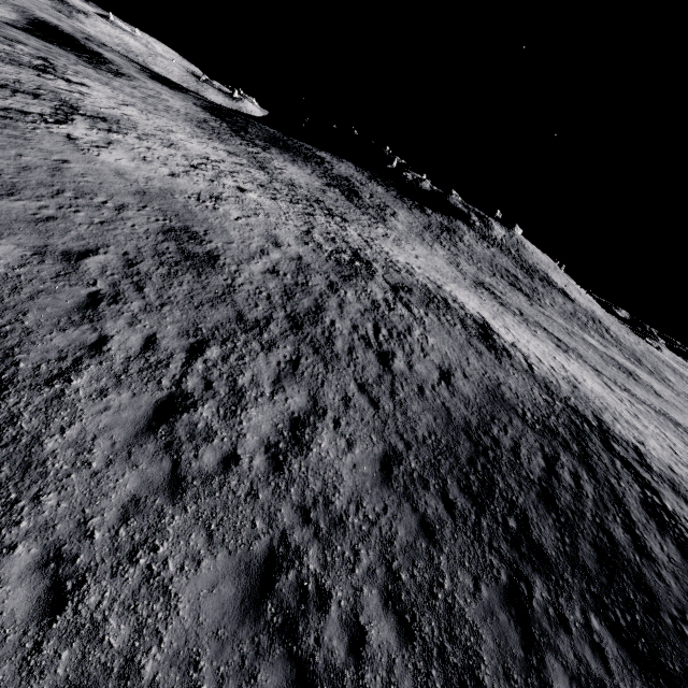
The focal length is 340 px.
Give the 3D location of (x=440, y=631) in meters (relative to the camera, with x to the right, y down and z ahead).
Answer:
(1.88, 5.63, 6.73)

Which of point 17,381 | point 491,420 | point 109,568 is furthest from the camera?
point 491,420

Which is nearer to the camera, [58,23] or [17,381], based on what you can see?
[17,381]

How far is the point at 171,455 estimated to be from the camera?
725 cm

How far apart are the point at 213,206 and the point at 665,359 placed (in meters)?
93.0

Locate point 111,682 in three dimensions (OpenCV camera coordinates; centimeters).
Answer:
(-314, 456, 464)

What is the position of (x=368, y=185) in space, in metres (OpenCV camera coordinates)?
(4.71, -30.88, 67.00)

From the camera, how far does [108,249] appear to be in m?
11.2

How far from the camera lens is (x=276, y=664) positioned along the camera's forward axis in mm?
5453

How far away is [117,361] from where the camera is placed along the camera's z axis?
329 inches

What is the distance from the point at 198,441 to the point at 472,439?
8858 millimetres

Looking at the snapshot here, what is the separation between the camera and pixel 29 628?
4699 mm

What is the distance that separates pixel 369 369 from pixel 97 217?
11.2 m

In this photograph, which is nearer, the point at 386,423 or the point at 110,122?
the point at 386,423

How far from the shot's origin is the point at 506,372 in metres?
17.9

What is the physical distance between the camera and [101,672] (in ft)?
15.3

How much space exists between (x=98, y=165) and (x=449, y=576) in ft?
66.4

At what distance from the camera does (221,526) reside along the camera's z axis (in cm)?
664

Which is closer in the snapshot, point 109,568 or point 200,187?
point 109,568

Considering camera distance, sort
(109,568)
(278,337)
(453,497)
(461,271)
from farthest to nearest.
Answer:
(461,271)
(278,337)
(453,497)
(109,568)

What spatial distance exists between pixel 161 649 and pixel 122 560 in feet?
4.81

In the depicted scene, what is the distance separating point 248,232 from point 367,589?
623 inches

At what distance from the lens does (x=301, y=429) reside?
920 cm
